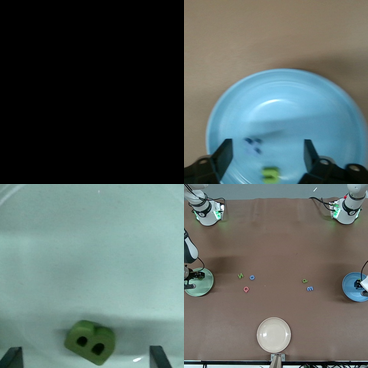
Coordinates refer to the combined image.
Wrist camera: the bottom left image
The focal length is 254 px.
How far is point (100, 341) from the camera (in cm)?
16.2
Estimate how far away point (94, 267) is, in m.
0.154
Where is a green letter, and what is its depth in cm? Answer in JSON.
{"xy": [90, 342], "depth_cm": 16.2}
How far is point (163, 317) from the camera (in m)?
0.161
